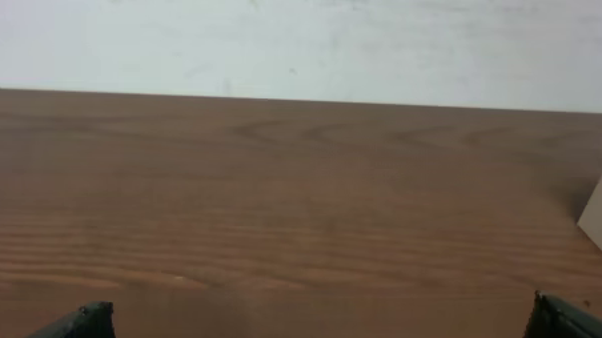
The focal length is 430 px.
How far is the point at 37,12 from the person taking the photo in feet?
1.785

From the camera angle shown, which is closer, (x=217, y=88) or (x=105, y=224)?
(x=105, y=224)

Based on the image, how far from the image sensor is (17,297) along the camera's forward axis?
30.5 cm

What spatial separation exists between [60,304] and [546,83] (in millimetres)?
655

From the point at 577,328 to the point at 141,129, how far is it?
51.3 centimetres

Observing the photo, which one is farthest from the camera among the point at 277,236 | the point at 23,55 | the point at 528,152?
the point at 23,55

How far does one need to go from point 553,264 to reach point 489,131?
9.98 inches

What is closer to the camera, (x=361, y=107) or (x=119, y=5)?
(x=119, y=5)

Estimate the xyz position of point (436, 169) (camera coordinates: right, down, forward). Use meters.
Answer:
(0.152, 0.001, 0.481)

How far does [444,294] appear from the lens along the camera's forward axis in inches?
12.86

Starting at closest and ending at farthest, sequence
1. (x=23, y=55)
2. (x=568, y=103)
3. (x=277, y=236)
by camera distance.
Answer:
1. (x=277, y=236)
2. (x=23, y=55)
3. (x=568, y=103)

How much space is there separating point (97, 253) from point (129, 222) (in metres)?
0.041

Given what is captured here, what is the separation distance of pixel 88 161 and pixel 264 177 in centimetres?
18.5

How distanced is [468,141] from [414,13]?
0.180 m

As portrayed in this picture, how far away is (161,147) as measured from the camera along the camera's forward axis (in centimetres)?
48.9

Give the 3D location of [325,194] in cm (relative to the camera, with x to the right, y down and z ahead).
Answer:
(2.5, 2.6, 42.8)

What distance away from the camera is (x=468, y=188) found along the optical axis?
45.3 centimetres

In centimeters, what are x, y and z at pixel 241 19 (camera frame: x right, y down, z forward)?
(-7.6, -19.2, 55.7)

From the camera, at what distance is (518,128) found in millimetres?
586

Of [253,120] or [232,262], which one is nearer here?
[232,262]

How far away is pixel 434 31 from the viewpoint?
57.3 centimetres

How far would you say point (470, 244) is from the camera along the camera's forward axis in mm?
376

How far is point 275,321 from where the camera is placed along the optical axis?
29.8 cm
